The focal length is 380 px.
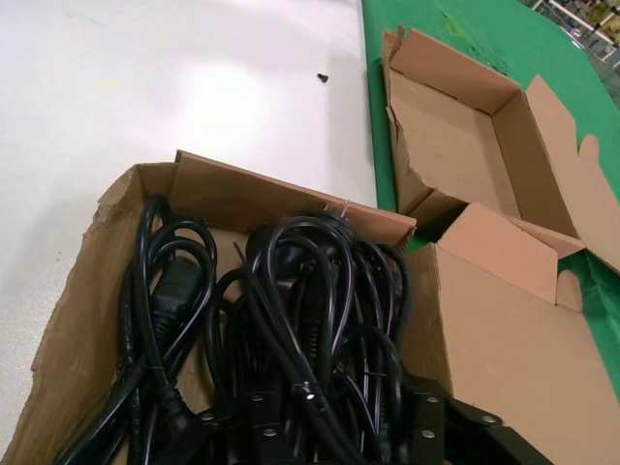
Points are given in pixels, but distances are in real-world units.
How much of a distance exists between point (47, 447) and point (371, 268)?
0.593 ft

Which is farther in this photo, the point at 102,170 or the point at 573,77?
the point at 573,77

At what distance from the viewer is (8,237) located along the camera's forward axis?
214mm

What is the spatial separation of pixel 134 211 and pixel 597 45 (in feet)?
16.668

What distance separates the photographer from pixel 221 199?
0.823ft

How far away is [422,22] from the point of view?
59.0cm

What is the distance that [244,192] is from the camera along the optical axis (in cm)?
24.8

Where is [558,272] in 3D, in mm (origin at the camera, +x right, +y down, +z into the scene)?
(259, 40, 396)

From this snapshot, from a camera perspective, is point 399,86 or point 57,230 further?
point 399,86

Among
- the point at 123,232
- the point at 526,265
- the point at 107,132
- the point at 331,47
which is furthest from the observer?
the point at 331,47

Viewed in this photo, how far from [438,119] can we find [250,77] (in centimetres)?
23.4

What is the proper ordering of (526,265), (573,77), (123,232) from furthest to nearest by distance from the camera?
(573,77) > (526,265) > (123,232)

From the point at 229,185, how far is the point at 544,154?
377 millimetres

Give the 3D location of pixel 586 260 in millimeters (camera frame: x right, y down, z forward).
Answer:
(307, 28, 421)

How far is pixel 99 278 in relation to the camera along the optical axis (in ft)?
0.638

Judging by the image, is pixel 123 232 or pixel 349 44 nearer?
pixel 123 232

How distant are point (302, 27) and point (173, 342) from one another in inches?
15.85

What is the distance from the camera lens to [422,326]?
263 mm

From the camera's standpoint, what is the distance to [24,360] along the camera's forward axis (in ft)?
0.622

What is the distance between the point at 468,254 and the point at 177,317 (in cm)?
22.8

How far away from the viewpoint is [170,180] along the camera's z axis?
0.235 m

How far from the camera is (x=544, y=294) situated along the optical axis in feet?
1.180

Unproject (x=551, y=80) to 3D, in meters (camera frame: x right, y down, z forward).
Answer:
(0.443, -0.285, 0.694)
